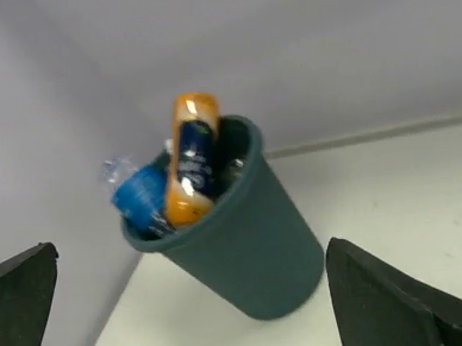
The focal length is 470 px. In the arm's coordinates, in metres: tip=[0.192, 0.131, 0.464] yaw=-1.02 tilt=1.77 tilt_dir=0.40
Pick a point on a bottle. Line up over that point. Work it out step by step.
Bottle: pixel (189, 195)
Where the gripper would land: below the picture
Offset right in the picture ~ -0.149 m
Offset up in the picture ~ 0.351 m
Picture right, in the arm's axes = (cos(yaw), sin(yaw)) = (cos(-1.02), sin(-1.02)) = (0.523, -0.852)
Picture up, in the arm's axes = (-sin(yaw), cos(yaw)) = (0.852, 0.523)
Move = offset right * picture right + offset up * picture up = -0.149 * (0.523, -0.852) + 0.351 * (0.852, 0.523) = (0.221, 0.311) m
New position = tip + move = (0.192, 0.131) + (0.221, 0.311) = (0.413, 0.442) m
Distance to move = sqrt(0.221**2 + 0.311**2) = 0.382 m
Lined up before the move (within 0.02 m)? 0.382 >= 0.02, so no
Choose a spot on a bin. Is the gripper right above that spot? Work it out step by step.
Bin: pixel (254, 251)
Where the gripper would land: below the picture
Offset right in the picture ~ -0.124 m
Offset up in the picture ~ 0.321 m
Picture right, in the arm's axes = (cos(yaw), sin(yaw)) = (cos(-1.02), sin(-1.02)) = (0.523, -0.852)
Picture up, in the arm's axes = (-sin(yaw), cos(yaw)) = (0.852, 0.523)
Move = offset right * picture right + offset up * picture up = -0.124 * (0.523, -0.852) + 0.321 * (0.852, 0.523) = (0.209, 0.274) m
New position = tip + move = (0.192, 0.131) + (0.209, 0.274) = (0.401, 0.405) m
Distance to move = sqrt(0.209**2 + 0.274**2) = 0.345 m
Lined up (within 0.02 m)? 0.345 >= 0.02, so no
